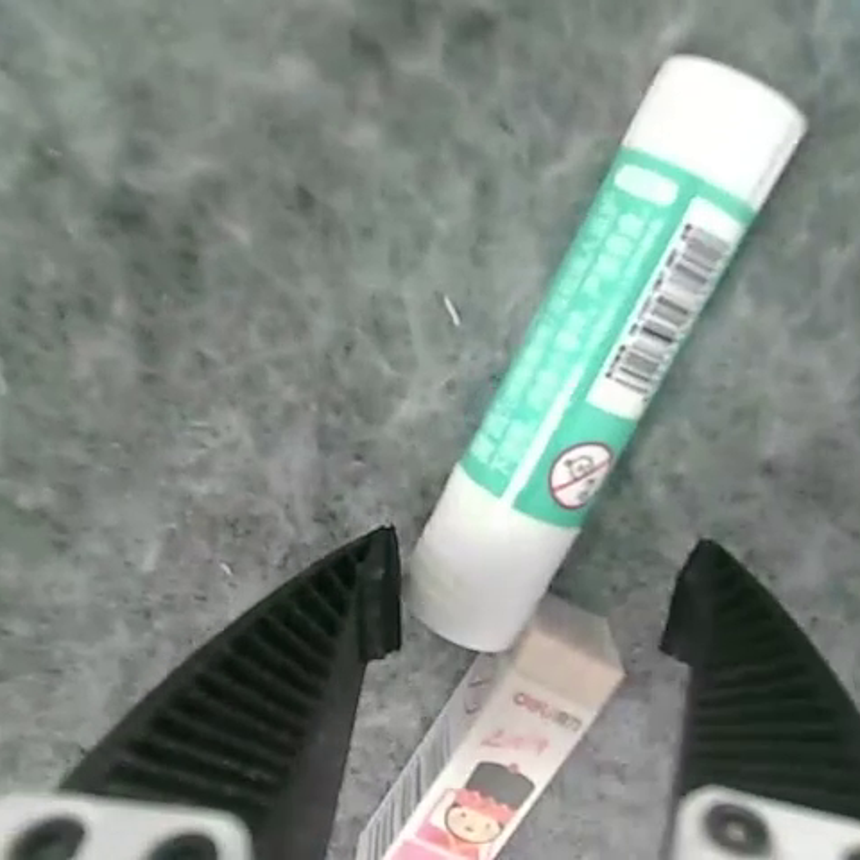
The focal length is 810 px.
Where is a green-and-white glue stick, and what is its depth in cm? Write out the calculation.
Pixel: (606, 343)
Opposite edges: (432, 630), (746, 76)
Size in the image = sqrt((746 - 432)^2 + (630 - 76)^2) = 637 px
Real size: about 8.4 cm
Distance = focal length * real size / size in the image = 810 * 8.4 / 637 = 10.7 cm
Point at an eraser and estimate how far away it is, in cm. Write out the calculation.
Pixel: (507, 755)
Opposite edges: (441, 712), (546, 786)
Size in the image = sqrt((546 - 441)^2 + (786 - 712)^2) = 128 px
Real size: about 2.1 cm
Distance = focal length * real size / size in the image = 810 * 2.1 / 128 = 13.3 cm
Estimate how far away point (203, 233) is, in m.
0.115
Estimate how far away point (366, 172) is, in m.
0.113
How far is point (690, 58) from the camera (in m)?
0.109
